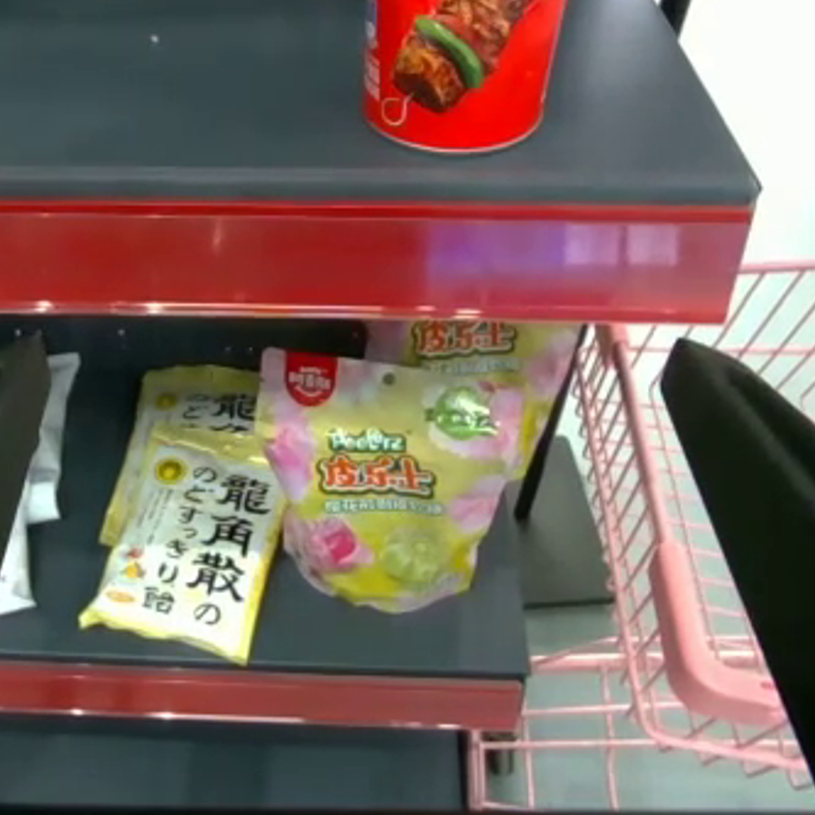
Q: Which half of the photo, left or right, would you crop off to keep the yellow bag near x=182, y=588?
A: Right
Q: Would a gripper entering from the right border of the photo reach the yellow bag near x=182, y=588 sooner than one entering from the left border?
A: No
